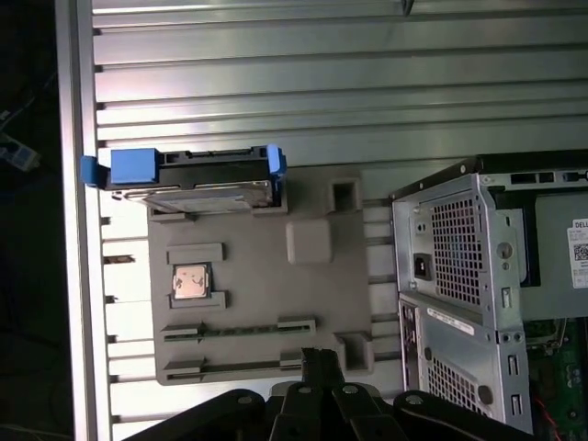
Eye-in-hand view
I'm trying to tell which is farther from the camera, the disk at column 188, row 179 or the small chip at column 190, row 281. small chip
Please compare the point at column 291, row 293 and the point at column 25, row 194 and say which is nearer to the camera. point at column 291, row 293
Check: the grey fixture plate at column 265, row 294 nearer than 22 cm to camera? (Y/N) N
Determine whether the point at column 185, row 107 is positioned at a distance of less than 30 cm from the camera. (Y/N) N
